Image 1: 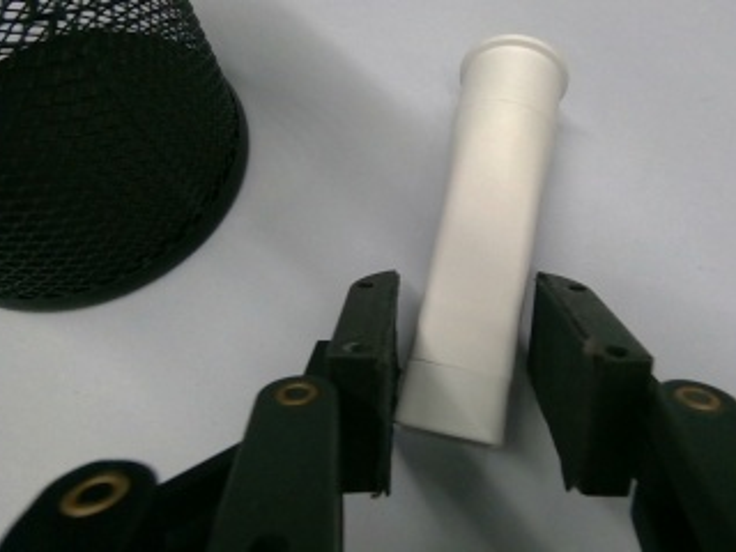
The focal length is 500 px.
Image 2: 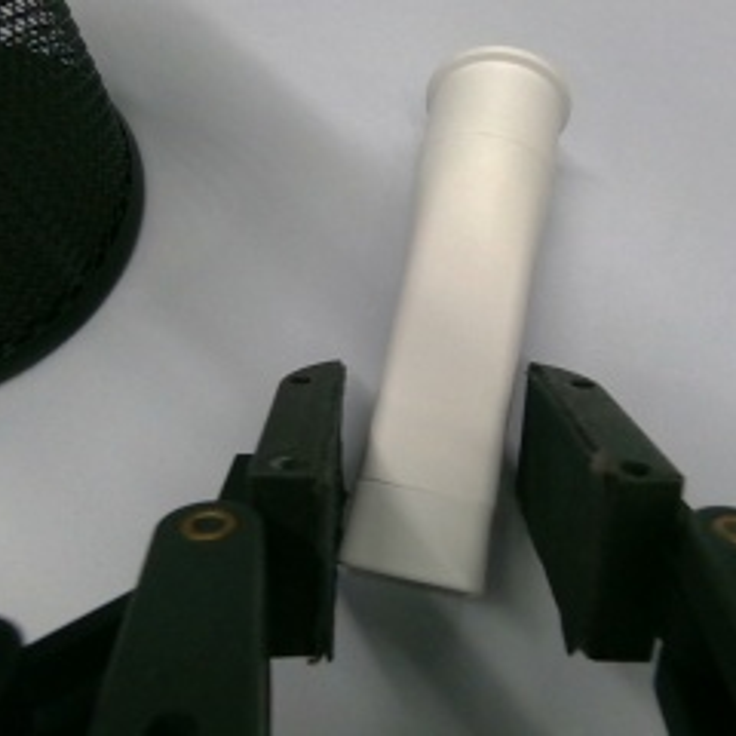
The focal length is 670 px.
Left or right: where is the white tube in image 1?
right

